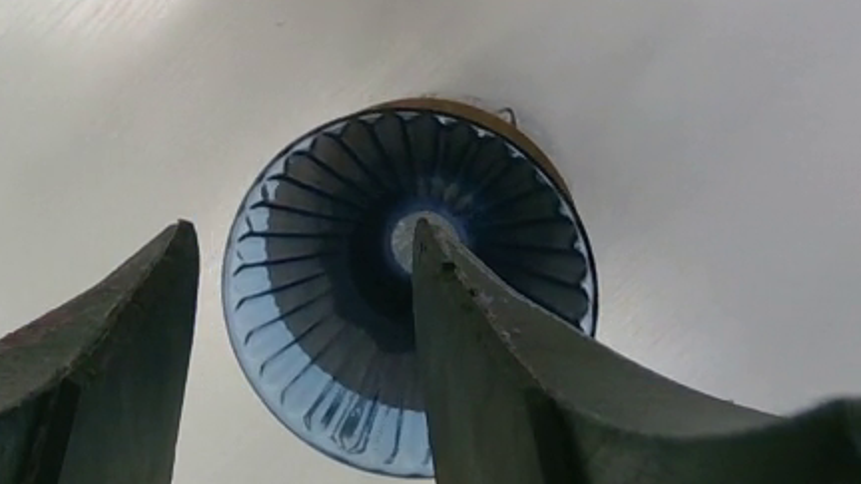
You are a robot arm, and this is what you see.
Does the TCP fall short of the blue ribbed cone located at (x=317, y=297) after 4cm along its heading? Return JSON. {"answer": false}
